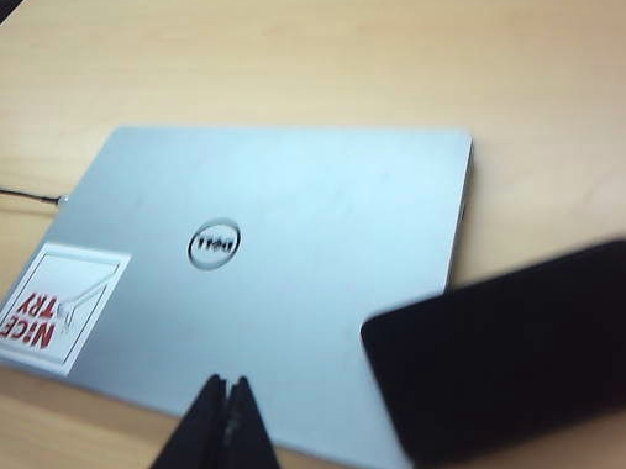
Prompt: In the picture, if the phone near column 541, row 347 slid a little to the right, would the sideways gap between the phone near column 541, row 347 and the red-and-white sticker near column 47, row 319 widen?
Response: Yes

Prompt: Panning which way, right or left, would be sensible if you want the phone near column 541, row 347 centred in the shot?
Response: Right

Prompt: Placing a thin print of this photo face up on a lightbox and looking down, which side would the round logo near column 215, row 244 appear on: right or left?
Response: Left

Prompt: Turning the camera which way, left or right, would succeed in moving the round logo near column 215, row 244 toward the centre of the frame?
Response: Left

